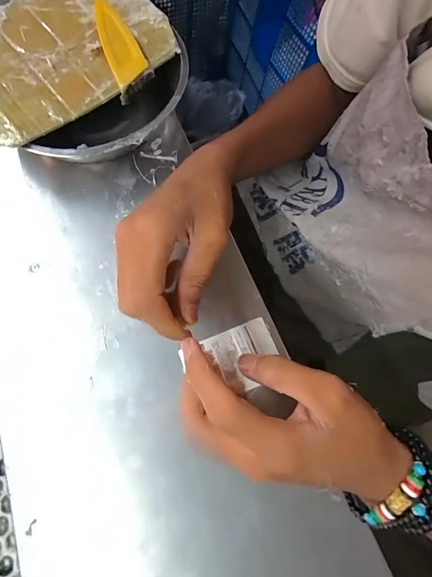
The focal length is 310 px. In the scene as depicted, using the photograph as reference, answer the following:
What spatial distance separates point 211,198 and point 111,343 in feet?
0.508

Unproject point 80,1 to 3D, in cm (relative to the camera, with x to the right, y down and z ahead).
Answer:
(-14.2, -30.2, 27.6)

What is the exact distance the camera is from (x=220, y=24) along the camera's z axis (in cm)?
104.8

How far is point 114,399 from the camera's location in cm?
26.5

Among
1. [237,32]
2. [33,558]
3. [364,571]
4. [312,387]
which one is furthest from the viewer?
[237,32]

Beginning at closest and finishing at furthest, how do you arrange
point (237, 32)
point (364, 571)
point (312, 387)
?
point (312, 387)
point (364, 571)
point (237, 32)

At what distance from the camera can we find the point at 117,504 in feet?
0.821

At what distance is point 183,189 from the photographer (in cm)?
20.5

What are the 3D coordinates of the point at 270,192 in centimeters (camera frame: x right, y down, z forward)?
(5.4, -10.4, 32.6)

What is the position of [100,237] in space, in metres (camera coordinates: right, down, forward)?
(-0.115, -0.052, 0.293)

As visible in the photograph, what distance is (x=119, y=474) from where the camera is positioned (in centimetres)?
25.5

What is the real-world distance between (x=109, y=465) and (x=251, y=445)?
0.133 metres

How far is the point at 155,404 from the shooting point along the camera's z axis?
26.6 cm

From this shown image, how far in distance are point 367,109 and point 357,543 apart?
319 mm

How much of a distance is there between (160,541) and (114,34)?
42.8cm

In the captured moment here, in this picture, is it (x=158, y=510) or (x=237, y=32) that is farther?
(x=237, y=32)

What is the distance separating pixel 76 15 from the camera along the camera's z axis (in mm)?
273

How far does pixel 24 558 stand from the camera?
0.767 feet

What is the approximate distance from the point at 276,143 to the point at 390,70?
0.109 m

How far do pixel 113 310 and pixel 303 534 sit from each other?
22.1 cm

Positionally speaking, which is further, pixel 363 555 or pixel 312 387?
pixel 363 555

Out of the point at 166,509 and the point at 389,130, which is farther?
the point at 166,509

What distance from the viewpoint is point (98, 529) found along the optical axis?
245mm
